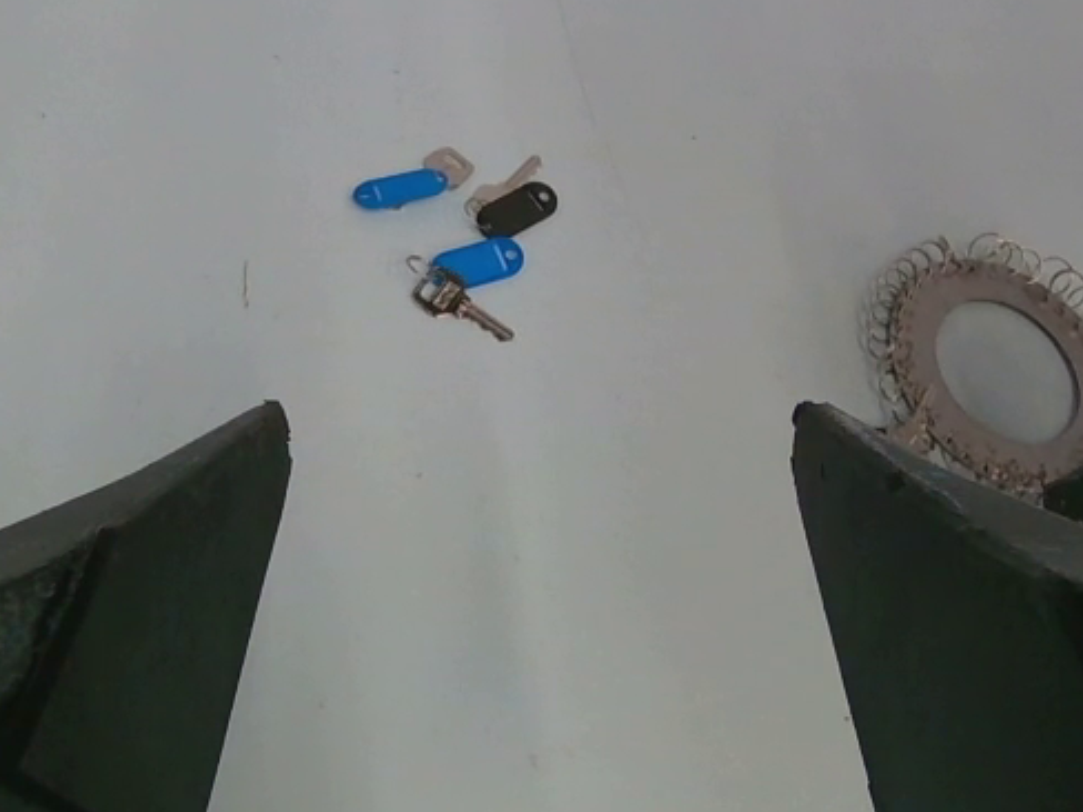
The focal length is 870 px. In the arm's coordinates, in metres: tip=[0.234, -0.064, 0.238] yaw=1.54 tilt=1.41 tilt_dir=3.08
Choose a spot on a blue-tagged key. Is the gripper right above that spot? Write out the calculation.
Blue-tagged key: pixel (498, 258)
Spot straight below the gripper: (438, 654)
Error right in the picture ~ 0.019 m
Error up in the picture ~ 0.188 m
Picture right, in the arm's axes = (cos(yaw), sin(yaw)) = (cos(1.54), sin(1.54)) = (0.031, 1.000)
Picture up, in the arm's axes = (-sin(yaw), cos(yaw)) = (-1.000, 0.031)
Move = error right * picture right + error up * picture up = 0.019 * (0.031, 1.000) + 0.188 * (-1.000, 0.031) = (-0.187, 0.025) m
Goal = tip + move = (0.234, -0.064) + (-0.187, 0.025) = (0.047, -0.039) m
Length of the move = sqrt((-0.187)**2 + 0.025**2) = 0.189 m
Lined up (within 0.02 m)? 0.189 >= 0.02, so no
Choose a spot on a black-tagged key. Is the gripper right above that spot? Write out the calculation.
Black-tagged key: pixel (527, 207)
Spot straight below the gripper: (438, 654)
Error right in the picture ~ 0.033 m
Error up in the picture ~ 0.222 m
Picture right, in the arm's axes = (cos(yaw), sin(yaw)) = (cos(1.54), sin(1.54)) = (0.031, 1.000)
Picture up, in the arm's axes = (-sin(yaw), cos(yaw)) = (-1.000, 0.031)
Move = error right * picture right + error up * picture up = 0.033 * (0.031, 1.000) + 0.222 * (-1.000, 0.031) = (-0.221, 0.040) m
Goal = tip + move = (0.234, -0.064) + (-0.221, 0.040) = (0.013, -0.024) m
Length of the move = sqrt((-0.221)**2 + 0.040**2) = 0.225 m
Lined up (within 0.02 m)? 0.225 >= 0.02, so no
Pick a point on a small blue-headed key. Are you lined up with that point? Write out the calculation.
Small blue-headed key: pixel (442, 169)
Spot straight below the gripper: (438, 654)
Error right in the picture ~ -0.011 m
Error up in the picture ~ 0.241 m
Picture right, in the arm's axes = (cos(yaw), sin(yaw)) = (cos(1.54), sin(1.54)) = (0.031, 1.000)
Picture up, in the arm's axes = (-sin(yaw), cos(yaw)) = (-1.000, 0.031)
Move = error right * picture right + error up * picture up = -0.011 * (0.031, 1.000) + 0.241 * (-1.000, 0.031) = (-0.241, -0.004) m
Goal = tip + move = (0.234, -0.064) + (-0.241, -0.004) = (-0.007, -0.068) m
Length of the move = sqrt((-0.241)**2 + (-0.004)**2) = 0.241 m
Lined up (within 0.02 m)? 0.241 >= 0.02, so no
